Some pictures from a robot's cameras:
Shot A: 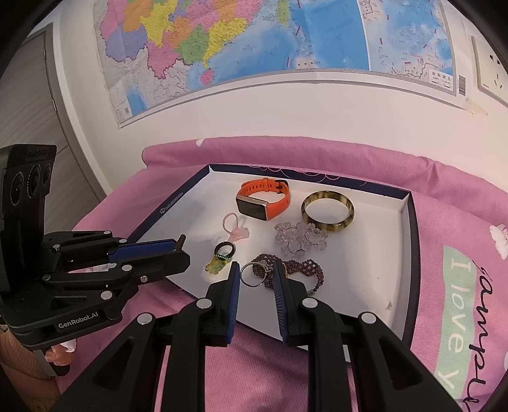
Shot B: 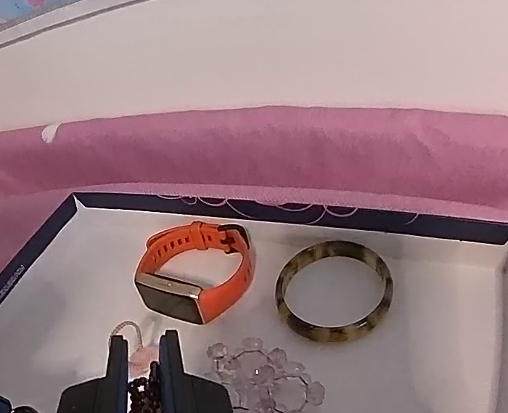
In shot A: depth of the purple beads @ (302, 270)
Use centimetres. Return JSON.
{"estimate_cm": 17}
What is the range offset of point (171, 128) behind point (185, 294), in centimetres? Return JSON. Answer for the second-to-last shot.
{"estimate_cm": 26}
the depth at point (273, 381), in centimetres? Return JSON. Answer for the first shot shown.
{"estimate_cm": 10}
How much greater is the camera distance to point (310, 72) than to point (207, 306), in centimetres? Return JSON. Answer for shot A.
{"estimate_cm": 13}
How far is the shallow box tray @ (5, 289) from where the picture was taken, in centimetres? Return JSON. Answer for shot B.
{"estimate_cm": 26}
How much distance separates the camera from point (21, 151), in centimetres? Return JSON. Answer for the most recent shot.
{"estimate_cm": 42}
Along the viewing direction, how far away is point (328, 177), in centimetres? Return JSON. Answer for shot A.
{"estimate_cm": 22}
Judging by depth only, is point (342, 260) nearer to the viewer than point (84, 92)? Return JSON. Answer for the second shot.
{"estimate": true}
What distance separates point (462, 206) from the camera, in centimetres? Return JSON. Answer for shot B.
{"estimate_cm": 22}
